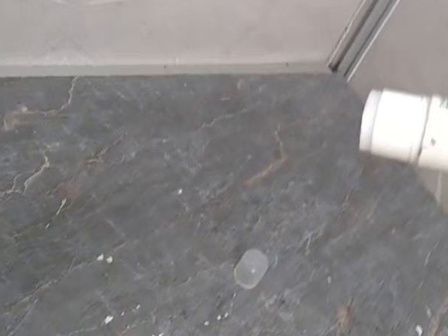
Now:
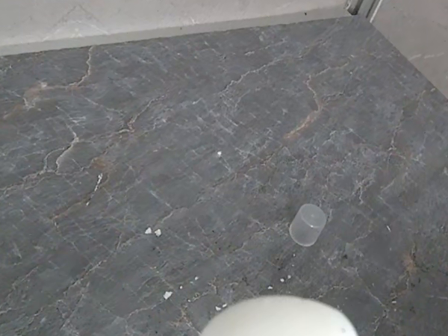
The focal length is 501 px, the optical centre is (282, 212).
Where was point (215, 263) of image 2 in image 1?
[158, 294]
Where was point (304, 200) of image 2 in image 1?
[252, 244]
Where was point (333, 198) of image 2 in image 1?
[280, 245]
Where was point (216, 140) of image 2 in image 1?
[179, 178]
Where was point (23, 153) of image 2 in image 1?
out of view
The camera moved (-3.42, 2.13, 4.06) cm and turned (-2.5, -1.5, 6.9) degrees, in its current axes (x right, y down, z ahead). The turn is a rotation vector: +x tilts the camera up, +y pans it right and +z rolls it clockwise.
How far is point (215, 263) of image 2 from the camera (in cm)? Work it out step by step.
In image 1: (158, 294)
Lens distortion: small, but non-square pixels can throw off triangulation
Depth ~ 39.2 cm
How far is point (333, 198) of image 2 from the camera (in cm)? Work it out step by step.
In image 1: (280, 245)
Lens distortion: small
Corrected for the turn = (280, 245) rotated by (2.5, 1.5, -6.9) degrees = (296, 222)
Parallax in x = 296 - 333 = -37 px
Pixels from centre = 296 - 282 = 14 px
Depth = (focal length * move right - pixels from centre * move ahead) / parallax = (501 * (-3.42) - 14 * 4.06) / (-37) = (-1713.42 - 56.84) / (-37) = -1770.26 / (-37) = 47.8 cm
